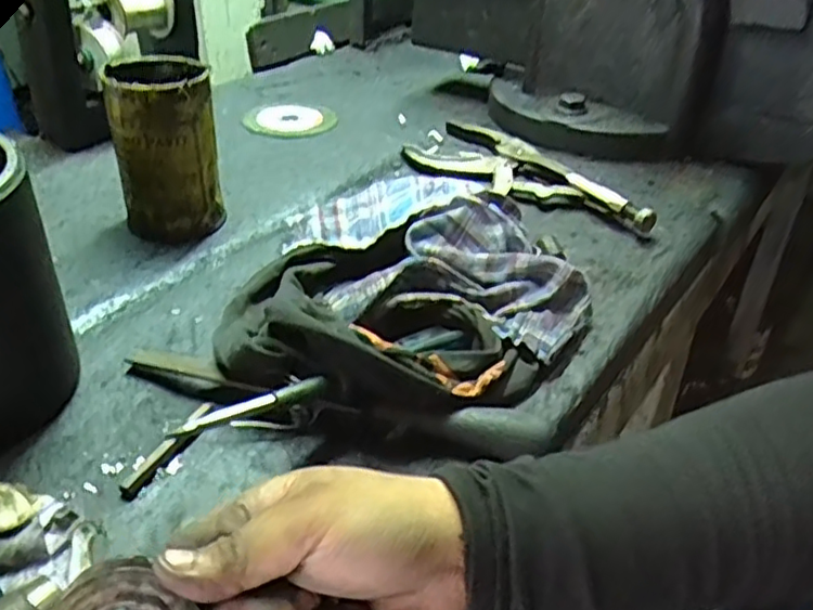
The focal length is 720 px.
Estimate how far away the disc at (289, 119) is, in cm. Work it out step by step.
Edges: (242, 120), (336, 120)
True span ≈ 10.0 cm
Span in the image = 336 - 242 = 94 px
Depth = focal length * true span / span in the image = 720 * 10.0 / 94 = 76.6 cm
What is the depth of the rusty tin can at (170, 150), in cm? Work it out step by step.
Edges: (152, 55), (173, 244)
True span ≈ 14.4 cm
Span in the image = sqrt((173 - 152)^2 + (244 - 55)^2) = 190 px
Depth = focal length * true span / span in the image = 720 * 14.4 / 190 = 54.6 cm
